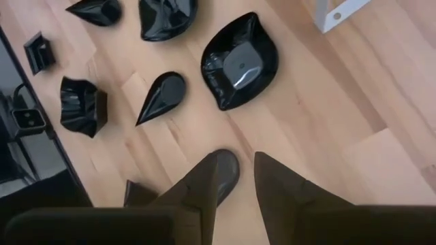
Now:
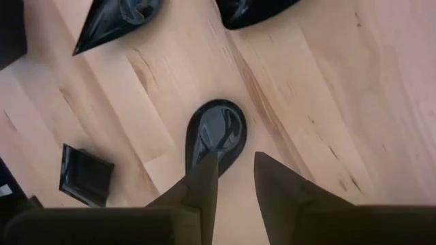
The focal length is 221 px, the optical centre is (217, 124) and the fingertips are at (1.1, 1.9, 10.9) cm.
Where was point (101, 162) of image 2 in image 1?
[151, 192]
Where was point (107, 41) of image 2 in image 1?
[156, 116]
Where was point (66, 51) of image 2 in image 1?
[131, 123]
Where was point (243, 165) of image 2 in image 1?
[241, 189]
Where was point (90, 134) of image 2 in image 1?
[144, 173]
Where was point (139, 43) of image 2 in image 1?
[173, 115]
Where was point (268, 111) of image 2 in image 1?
[253, 154]
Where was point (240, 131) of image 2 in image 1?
[235, 167]
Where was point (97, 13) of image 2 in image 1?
[150, 100]
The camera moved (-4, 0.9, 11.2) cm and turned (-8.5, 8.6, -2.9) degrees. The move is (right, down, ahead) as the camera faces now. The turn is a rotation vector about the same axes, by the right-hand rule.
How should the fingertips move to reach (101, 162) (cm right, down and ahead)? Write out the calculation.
Same point in image 1: (151, 192)
Lens distortion: small
Without the rotation = (151, 192) rotated by (8.5, -8.6, 2.9) degrees = (113, 156)
Parallax in x = 113 - 101 = 12 px
Pixels from centre = 113 - 217 = -104 px
Depth = (focal length · move right - pixels from centre · move ahead) / parallax = (221 · (-4) - (-104) · 11.2) / 12 = (-884 - (-1164.8)) / 12 = 280.8 / 12 = 23.4 cm
Right of the camera ≈ -12.3 cm
Down from the camera ≈ 4.2 cm
From the fingertips = (right, down, depth) - fingertips = (-12.3, 4.2, 23.4) - (1.1, 1.9, 10.9) = (-13.4, 2.3, 12.5) cm
Between the fingers? no
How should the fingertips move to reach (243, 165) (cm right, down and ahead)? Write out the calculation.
Same point in image 1: (241, 189)
Lens distortion: small
Without the rotation = (241, 189) rotated by (8.5, -8.6, 2.9) degrees = (205, 155)
Parallax in x = 205 - 243 = -38 px
Pixels from centre = 205 - 217 = -12 px
Depth = (focal length · move right - pixels from centre · move ahead) / parallax = (221 · (-4) - (-12) · 11.2) / (-38) = (-884 - (-134.4)) / (-38) = -749.6 / (-38) = 19.7 cm
Right of the camera = (x - centre x) · depth / focal length = (243 - 217) · 19.7 / 221 = 2.3 cm
Down from the camera = (y - centre y) · depth / focal length = (165 - 124) · 19.7 / 221 = 3.7 cm
From the fingertips = (right, down, depth) - fingertips = (2.3, 3.7, 19.7) - (1.1, 1.9, 10.9) = (1.2, 1.8, 8.8) cm
Between the fingers? no
